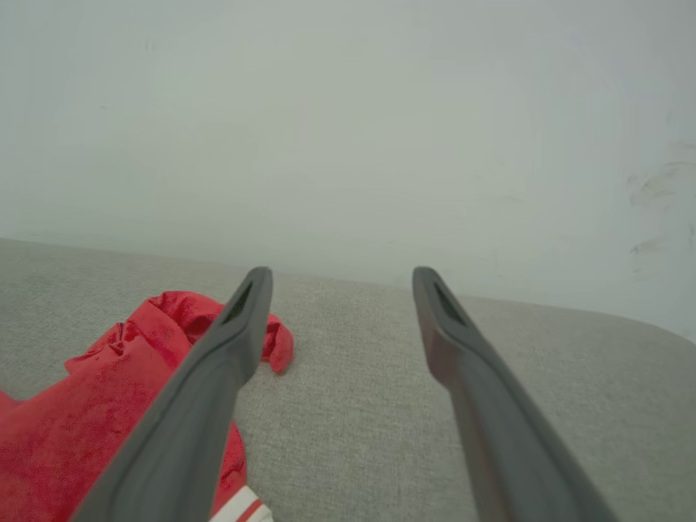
Prompt: What's the distance between the spot at column 213, row 388 and the spot at column 618, row 475, in millimeters? Format: JSON
Response: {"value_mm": 262}

Prompt: Estimate the camera's range to the spot at column 618, row 475. [millimeters] Format: JSON
Response: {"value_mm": 213}

Prompt: Depth reading at the spot at column 414, row 61, in millimeters? Format: JSON
Response: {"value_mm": 459}

Prompt: Estimate the real-world distance between the spot at column 349, row 159 and the spot at column 423, row 19. [millimeters] Format: JSON
Response: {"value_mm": 199}

Prompt: what is distance of the spot at column 213, row 388 to the camera
[millimeters] Format: JSON
Response: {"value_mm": 71}

Prompt: When you look at this photo, can you tell me which of the two, the spot at column 237, row 94 or the spot at column 423, row 19, is positioned farther away from the camera that took it? Format: JSON
Response: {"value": "spot at column 237, row 94"}

Prompt: How far does the spot at column 414, row 61 sit from the spot at column 237, row 94, in millimeters? Format: JSON
Response: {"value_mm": 256}

Prompt: Is the spot at column 538, row 353 more than 100 millimeters from where the picture was taken? Format: JSON
Response: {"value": true}

